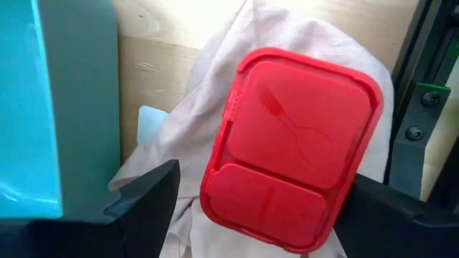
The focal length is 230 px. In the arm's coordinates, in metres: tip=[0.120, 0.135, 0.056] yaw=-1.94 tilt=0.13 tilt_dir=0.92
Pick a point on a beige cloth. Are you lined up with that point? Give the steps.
Beige cloth: at (215, 86)
Spot straight below the gripper: (252, 169)
Offset right in the picture ≈ -0.027 m
Offset up in the picture ≈ 0.030 m
Picture right, in the arm's axes = (cos(yaw), sin(yaw)) = (cos(-1.94), sin(-1.94)) = (-0.361, -0.933)
Picture up, in the arm's axes = (-sin(yaw), cos(yaw)) = (0.933, -0.361)
Move = offset right × picture right + offset up × picture up = -0.027 × (-0.361, -0.933) + 0.030 × (0.933, -0.361) = (0.038, 0.014) m
Goal = tip + move = (0.120, 0.135) + (0.038, 0.014) = (0.158, 0.149) m
Length of the move = √(0.038² + 0.014²) = 0.040 m
Lined up (within 0.02 m)? 0.040 ≥ 0.02, so no
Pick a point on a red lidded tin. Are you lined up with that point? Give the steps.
Red lidded tin: at (290, 147)
Spot straight below the gripper: (252, 169)
Offset right in the picture ≈ 0.013 m
Offset up in the picture ≈ 0.021 m
Picture right, in the arm's axes = (cos(yaw), sin(yaw)) = (cos(-1.94), sin(-1.94)) = (-0.361, -0.933)
Picture up, in the arm's axes = (-sin(yaw), cos(yaw)) = (0.933, -0.361)
Move = offset right × picture right + offset up × picture up = 0.013 × (-0.361, -0.933) + 0.021 × (0.933, -0.361) = (0.015, -0.020) m
Goal = tip + move = (0.120, 0.135) + (0.015, -0.020) = (0.135, 0.115) m
Length of the move = √(0.015² + (-0.020)²) = 0.025 m
Lined up (within 0.02 m)? 0.025 ≥ 0.02, so no
